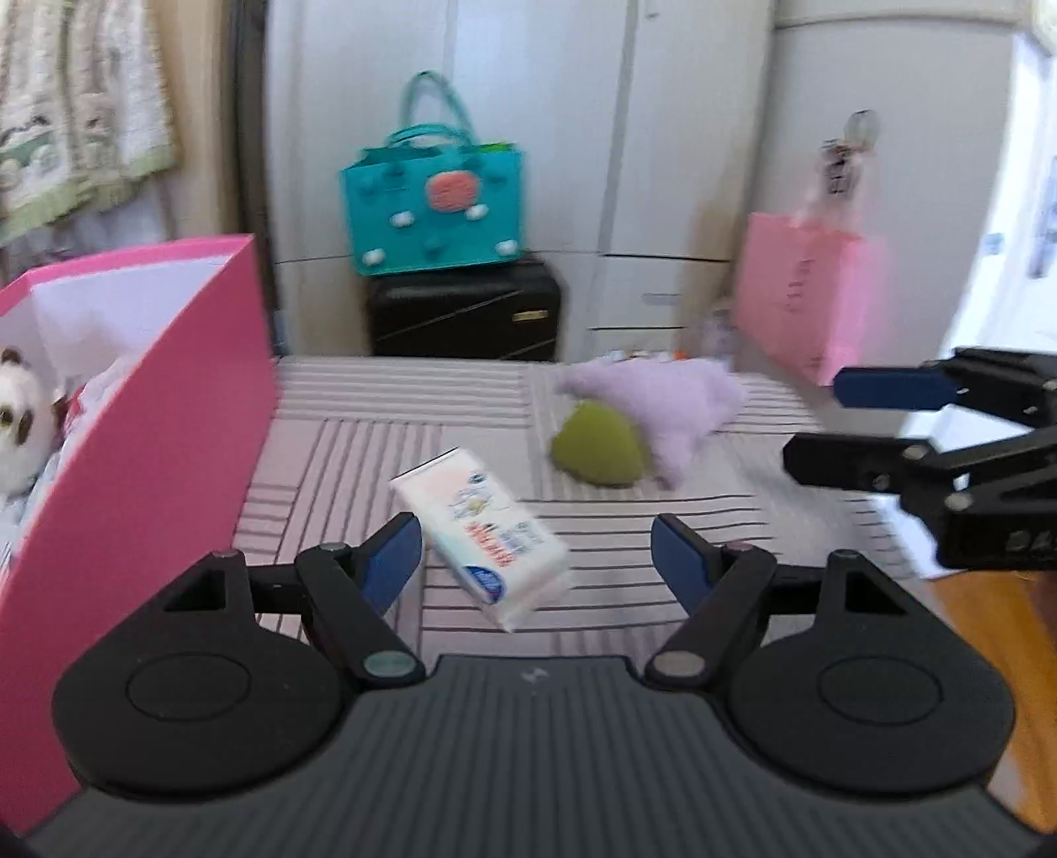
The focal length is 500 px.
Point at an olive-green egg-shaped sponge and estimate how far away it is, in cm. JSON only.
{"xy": [598, 446], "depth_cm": 25.3}
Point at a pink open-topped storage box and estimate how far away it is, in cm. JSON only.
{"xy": [158, 423], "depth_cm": 13.7}
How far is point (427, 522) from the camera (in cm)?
20.7
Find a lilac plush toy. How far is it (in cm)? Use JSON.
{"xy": [666, 403], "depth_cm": 28.1}
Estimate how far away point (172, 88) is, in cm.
66.6
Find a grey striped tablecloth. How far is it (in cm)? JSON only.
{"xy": [343, 462], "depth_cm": 25.7}
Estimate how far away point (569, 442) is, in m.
0.256
